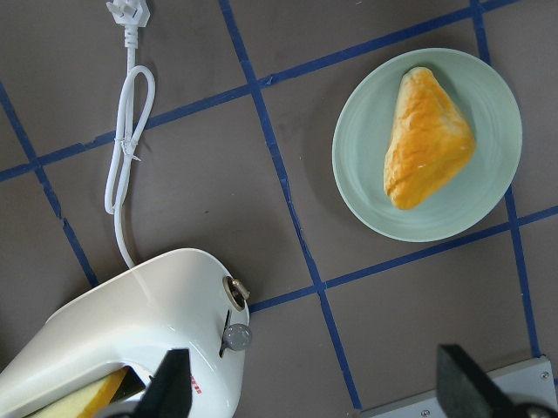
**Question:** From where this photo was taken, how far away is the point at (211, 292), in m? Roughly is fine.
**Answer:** 0.39 m

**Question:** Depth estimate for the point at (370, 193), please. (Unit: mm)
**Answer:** 448 mm

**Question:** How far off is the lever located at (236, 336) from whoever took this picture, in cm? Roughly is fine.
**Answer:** 34 cm

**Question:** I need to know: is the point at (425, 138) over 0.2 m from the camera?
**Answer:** Yes

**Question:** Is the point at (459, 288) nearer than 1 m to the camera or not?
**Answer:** Yes

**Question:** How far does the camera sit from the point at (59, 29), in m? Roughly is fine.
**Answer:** 0.39 m

